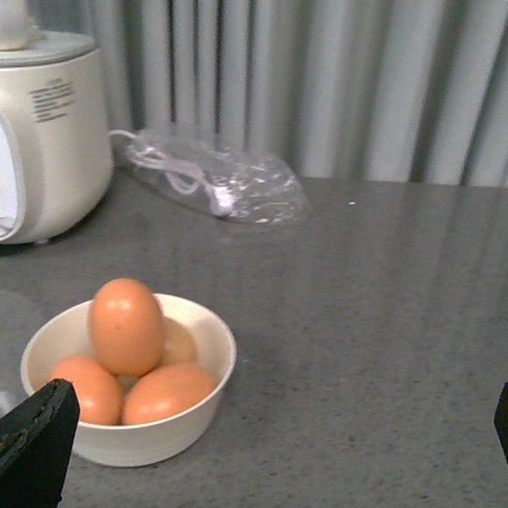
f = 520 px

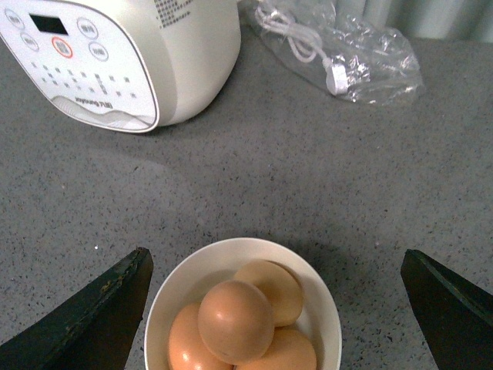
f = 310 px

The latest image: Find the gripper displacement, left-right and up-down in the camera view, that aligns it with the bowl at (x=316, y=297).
3.7 cm to the right and 9.2 cm down
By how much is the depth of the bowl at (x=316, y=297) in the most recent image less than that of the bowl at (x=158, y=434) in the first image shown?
6.2 cm
